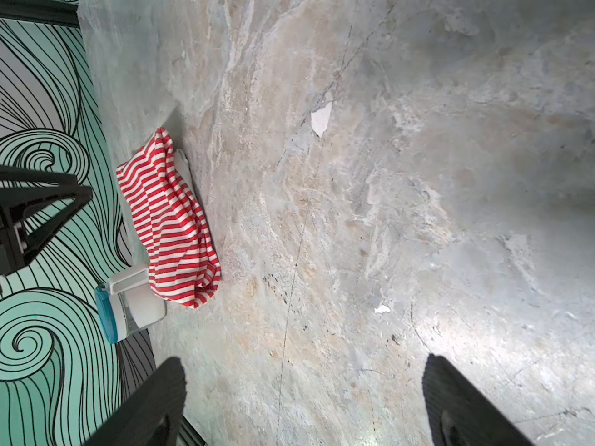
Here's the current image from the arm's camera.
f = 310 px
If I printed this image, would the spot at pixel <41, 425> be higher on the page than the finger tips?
No.
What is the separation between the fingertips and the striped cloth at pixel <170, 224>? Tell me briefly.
28.6 centimeters in a straight line.
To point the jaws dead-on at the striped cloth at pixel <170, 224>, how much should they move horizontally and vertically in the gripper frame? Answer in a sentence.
It's 14.2 centimeters to the left and 8.9 centimeters down in the gripper's frame.
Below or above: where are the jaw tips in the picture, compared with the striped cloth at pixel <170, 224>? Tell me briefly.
The jaw tips appear below the striped cloth at pixel <170, 224> in the picture.
